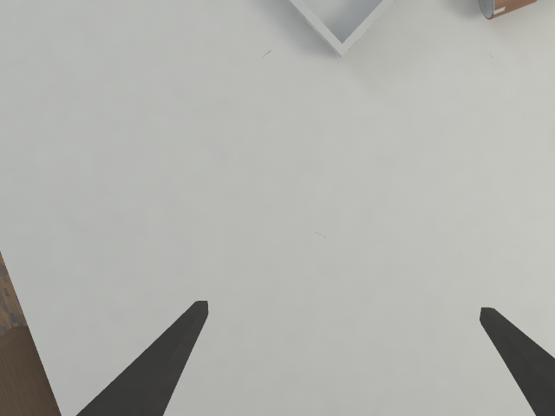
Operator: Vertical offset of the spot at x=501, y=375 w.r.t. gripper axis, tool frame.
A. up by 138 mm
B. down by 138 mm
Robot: B
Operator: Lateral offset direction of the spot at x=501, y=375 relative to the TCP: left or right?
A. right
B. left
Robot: A
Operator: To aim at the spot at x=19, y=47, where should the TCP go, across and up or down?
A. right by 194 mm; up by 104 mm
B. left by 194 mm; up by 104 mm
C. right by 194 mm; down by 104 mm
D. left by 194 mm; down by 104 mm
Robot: B
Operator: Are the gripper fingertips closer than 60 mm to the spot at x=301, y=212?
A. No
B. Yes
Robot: A
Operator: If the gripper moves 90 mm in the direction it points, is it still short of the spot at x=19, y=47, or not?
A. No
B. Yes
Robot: B
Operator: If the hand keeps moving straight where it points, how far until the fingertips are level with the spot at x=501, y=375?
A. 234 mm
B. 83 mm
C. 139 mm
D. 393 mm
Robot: C
